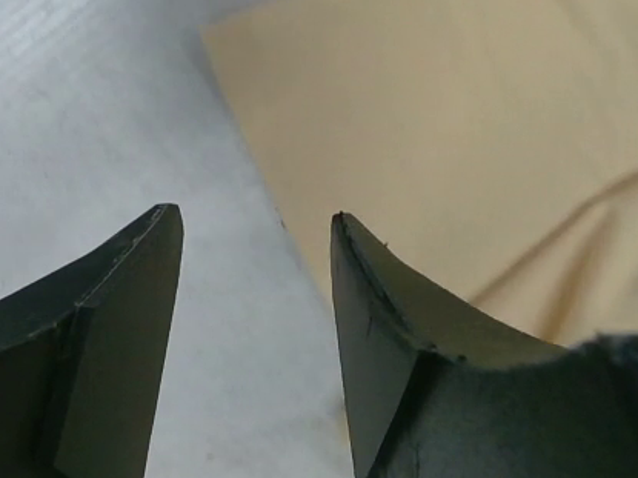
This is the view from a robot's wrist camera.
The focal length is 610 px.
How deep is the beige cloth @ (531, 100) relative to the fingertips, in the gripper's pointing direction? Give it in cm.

Around 8.1 cm forward.

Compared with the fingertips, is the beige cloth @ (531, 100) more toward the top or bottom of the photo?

The beige cloth @ (531, 100) is nearer the top of the photo than the fingertips.

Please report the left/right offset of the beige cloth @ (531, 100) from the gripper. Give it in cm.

Just about 10.2 cm right.

